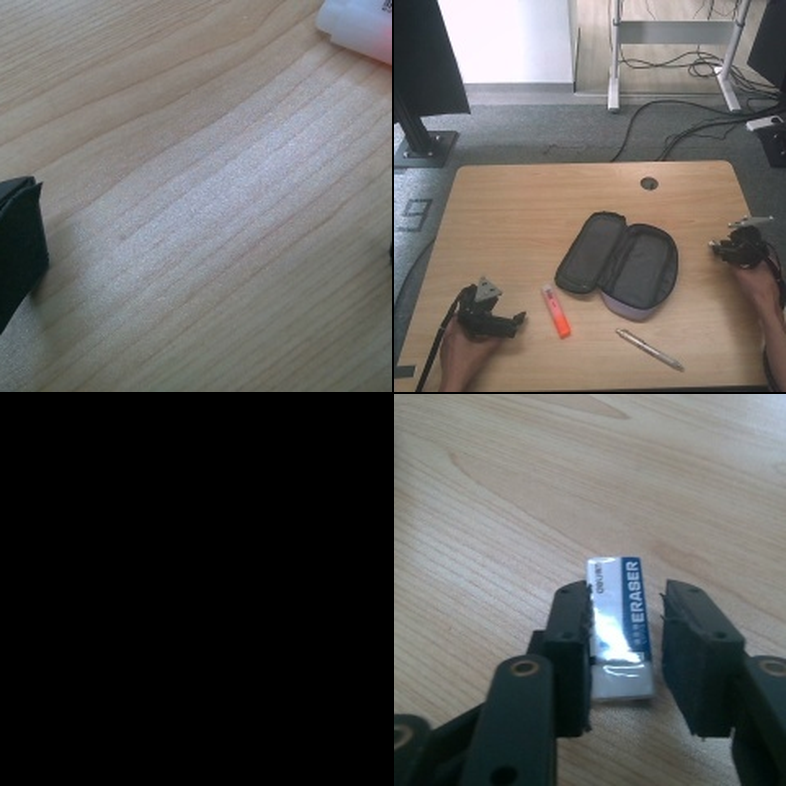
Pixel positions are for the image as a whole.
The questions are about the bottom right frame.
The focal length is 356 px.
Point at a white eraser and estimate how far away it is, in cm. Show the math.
Pixel: (620, 638)
Edge pixels: (615, 558), (623, 698)
Apparent span = √((623 − 615)² + (698 − 558)²) = 140 px
True span ≈ 3.7 cm
Depth = focal length × true span ÷ apparent span = 356 × 3.7 ÷ 140 = 9.4 cm
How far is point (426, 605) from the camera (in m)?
0.118
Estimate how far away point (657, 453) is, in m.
0.143
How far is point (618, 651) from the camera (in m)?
0.087
